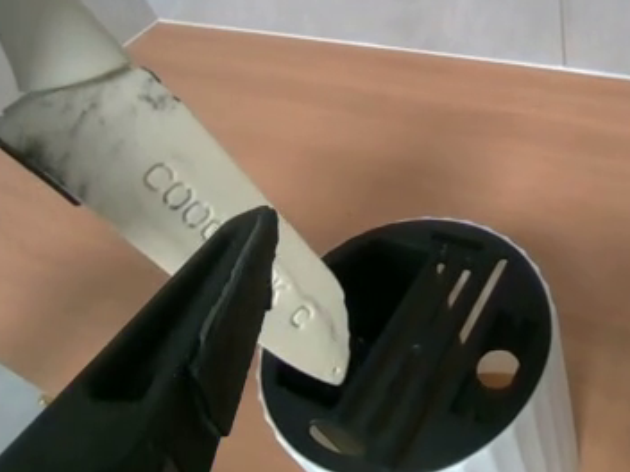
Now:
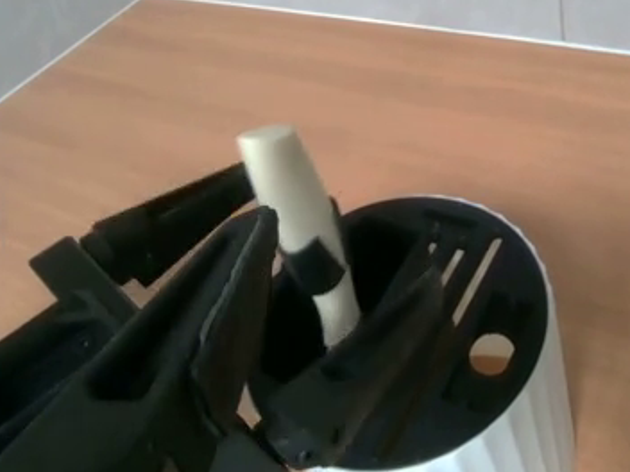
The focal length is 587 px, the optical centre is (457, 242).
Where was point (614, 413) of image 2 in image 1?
[617, 431]
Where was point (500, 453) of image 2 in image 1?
[506, 464]
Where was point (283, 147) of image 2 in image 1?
moved
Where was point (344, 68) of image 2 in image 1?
[351, 92]
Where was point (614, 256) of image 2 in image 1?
[616, 276]
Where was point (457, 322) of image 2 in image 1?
[464, 340]
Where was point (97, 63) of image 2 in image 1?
hidden
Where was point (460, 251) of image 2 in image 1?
[467, 271]
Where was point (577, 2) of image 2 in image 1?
[578, 29]
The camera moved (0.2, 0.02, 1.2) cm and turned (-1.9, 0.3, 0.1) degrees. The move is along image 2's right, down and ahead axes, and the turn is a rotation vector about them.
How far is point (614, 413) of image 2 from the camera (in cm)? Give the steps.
Match in image 1: (617, 431)
Lens distortion: small
With the camera's turn undone = (617, 431) rotated by (1.9, -0.3, -0.1) degrees = (612, 409)
Shift in y = 409 − 413 = -4 px, too small to triangulate
Estimated depth ≈ 42.0 cm
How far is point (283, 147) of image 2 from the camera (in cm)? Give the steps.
Match in image 1: it moved, so can't triangulate
Estimated depth ≈ 20.1 cm
